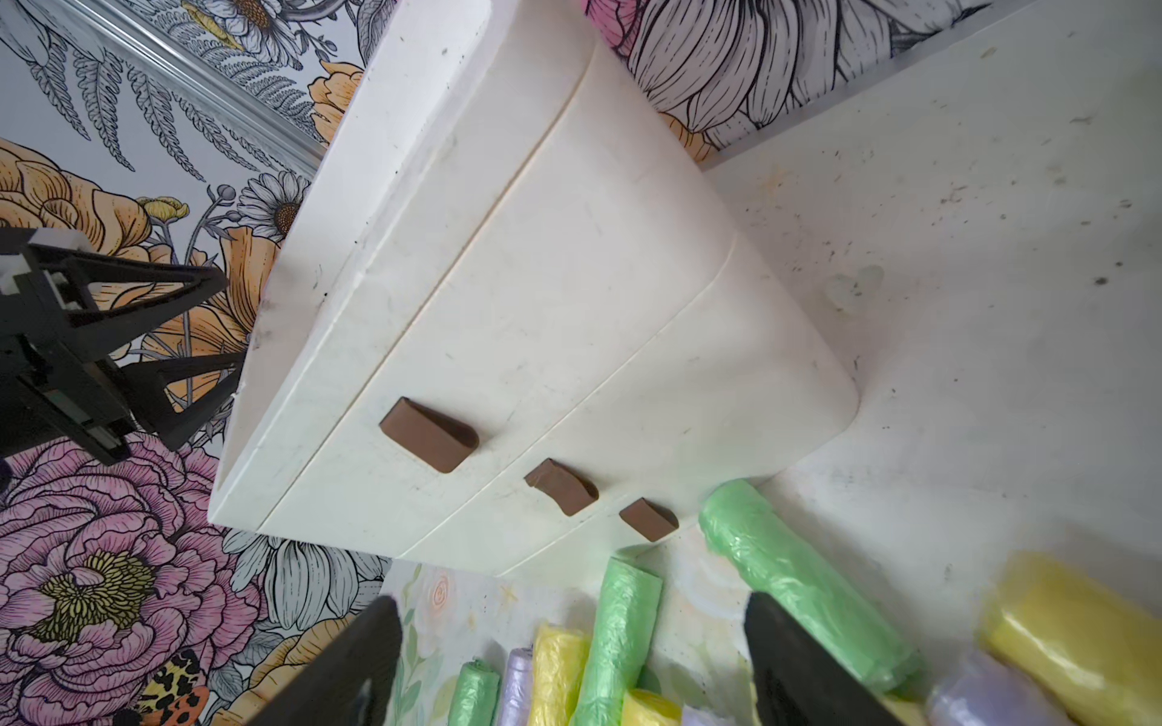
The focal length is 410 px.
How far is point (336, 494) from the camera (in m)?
0.203
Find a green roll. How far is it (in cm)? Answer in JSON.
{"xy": [620, 628], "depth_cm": 26.2}
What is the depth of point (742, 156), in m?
0.391
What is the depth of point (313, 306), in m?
0.326
